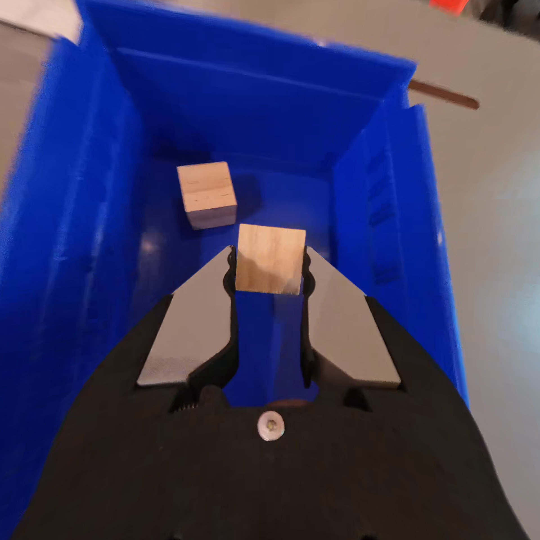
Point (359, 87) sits 16.9 centimetres from the camera.
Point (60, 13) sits 22.8 centimetres from the camera.
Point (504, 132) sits 30.8 centimetres from the camera.
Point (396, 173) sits 16.1 centimetres from the camera.
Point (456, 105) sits 30.4 centimetres from the camera.
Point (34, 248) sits 10.6 centimetres from the camera.
